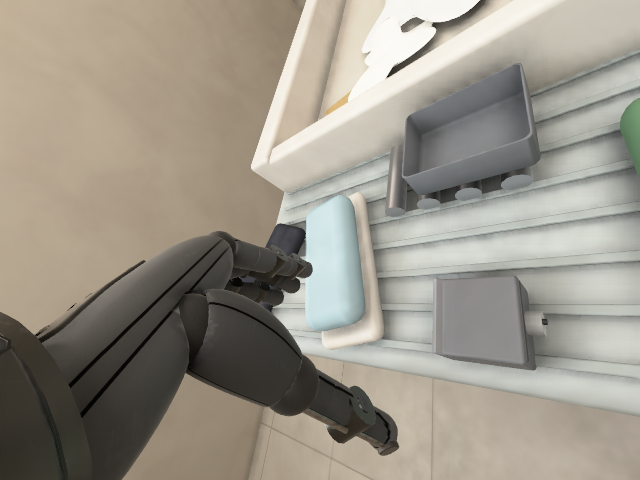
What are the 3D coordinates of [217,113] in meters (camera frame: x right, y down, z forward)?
(-0.634, -0.783, 1.716)

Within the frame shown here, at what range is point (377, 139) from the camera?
22.16 inches

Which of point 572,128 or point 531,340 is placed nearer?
point 531,340

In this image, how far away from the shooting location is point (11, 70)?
1.082 metres

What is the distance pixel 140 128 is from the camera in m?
1.386

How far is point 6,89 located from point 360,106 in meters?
1.432

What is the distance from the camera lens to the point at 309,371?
0.090m

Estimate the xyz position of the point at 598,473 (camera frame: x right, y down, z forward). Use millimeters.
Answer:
(738, 619, 735)

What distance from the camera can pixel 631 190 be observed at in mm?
306

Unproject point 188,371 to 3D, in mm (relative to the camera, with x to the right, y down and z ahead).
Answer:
(-35, 35, 73)

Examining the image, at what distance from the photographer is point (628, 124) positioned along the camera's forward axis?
0.296m

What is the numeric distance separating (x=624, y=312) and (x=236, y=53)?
2281 millimetres

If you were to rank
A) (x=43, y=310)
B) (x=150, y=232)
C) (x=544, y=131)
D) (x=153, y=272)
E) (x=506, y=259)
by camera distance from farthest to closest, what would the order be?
1. (x=150, y=232)
2. (x=43, y=310)
3. (x=544, y=131)
4. (x=506, y=259)
5. (x=153, y=272)

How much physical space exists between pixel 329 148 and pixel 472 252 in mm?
365

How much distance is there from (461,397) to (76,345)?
123.5 centimetres

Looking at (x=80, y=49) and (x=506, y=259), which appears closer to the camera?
(x=506, y=259)

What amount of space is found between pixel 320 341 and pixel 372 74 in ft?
2.094

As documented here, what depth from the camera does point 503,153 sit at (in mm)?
335

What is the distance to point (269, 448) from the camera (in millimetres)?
1496

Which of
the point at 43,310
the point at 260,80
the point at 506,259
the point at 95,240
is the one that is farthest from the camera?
the point at 260,80

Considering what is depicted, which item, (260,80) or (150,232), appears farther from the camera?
(260,80)

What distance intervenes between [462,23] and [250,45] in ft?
6.198

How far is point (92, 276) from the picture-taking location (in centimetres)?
116.4
